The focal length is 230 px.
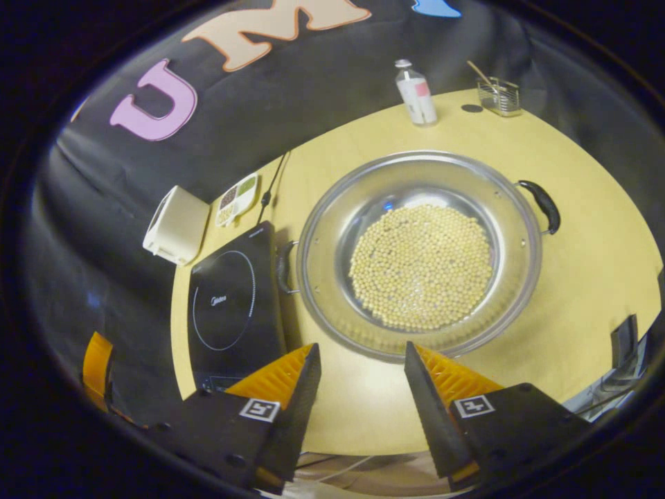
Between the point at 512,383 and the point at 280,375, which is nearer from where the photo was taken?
the point at 280,375

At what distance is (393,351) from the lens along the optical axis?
0.21 metres

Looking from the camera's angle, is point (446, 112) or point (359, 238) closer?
point (359, 238)

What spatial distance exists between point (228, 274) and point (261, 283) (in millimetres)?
93

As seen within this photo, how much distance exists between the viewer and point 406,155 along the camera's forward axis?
26.7cm

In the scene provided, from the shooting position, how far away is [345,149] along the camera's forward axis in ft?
1.58

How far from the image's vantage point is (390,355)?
197 mm

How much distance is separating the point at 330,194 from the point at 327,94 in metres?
0.38

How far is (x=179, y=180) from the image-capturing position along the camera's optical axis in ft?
1.91

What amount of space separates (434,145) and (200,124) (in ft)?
1.93

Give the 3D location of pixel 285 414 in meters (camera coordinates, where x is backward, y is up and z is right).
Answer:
(-0.063, -0.072, -0.021)

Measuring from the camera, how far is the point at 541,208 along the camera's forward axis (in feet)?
0.51

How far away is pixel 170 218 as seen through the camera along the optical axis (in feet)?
1.68

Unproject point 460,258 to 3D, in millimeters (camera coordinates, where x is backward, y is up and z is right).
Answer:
(-249, -12, 162)

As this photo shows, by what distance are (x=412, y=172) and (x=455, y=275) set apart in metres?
0.17

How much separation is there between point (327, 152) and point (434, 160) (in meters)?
0.33

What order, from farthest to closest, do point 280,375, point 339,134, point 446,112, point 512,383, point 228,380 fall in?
1. point 339,134
2. point 446,112
3. point 228,380
4. point 512,383
5. point 280,375

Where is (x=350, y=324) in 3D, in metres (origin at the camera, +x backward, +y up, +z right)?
(-0.253, -0.102, 0.020)

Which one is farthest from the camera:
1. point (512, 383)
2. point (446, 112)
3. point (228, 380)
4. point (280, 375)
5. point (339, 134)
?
point (339, 134)

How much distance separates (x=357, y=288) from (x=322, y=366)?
0.14 meters

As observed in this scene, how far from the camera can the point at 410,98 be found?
12.95 inches

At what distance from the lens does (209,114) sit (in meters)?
0.41

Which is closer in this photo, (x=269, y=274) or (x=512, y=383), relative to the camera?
(x=512, y=383)
